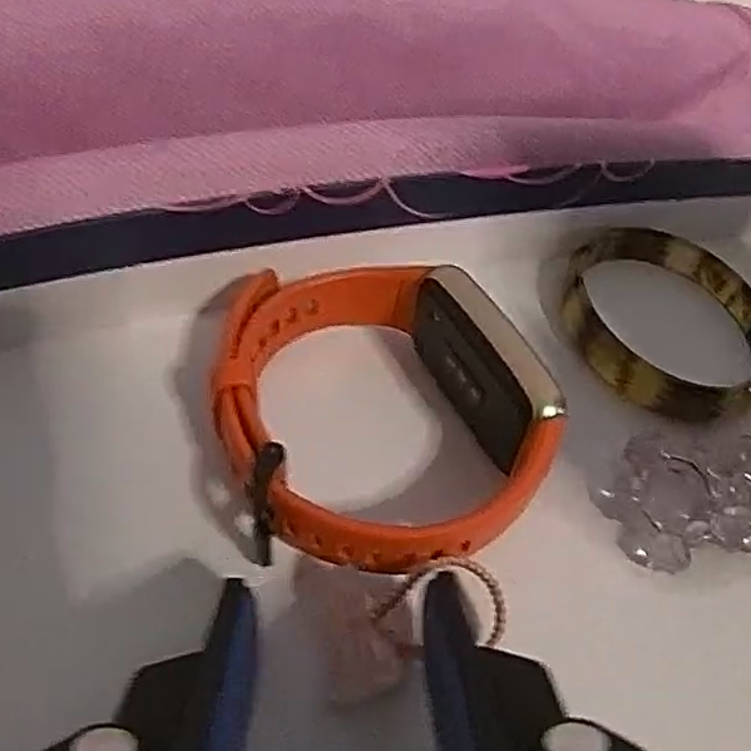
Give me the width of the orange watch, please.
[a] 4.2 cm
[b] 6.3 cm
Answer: b
